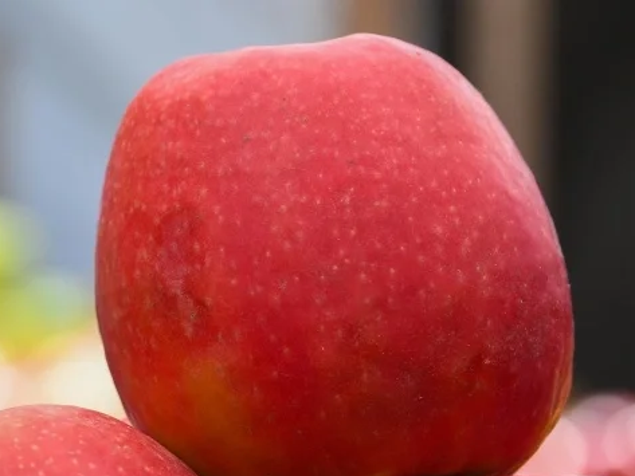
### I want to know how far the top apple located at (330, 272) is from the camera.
16.1 inches

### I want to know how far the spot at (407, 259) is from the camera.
16.2 inches

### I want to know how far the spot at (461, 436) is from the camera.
16.6 inches

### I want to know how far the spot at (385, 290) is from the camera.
16.1 inches

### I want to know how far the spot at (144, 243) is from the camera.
16.6 inches

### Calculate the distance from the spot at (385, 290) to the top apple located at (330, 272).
0.4 inches

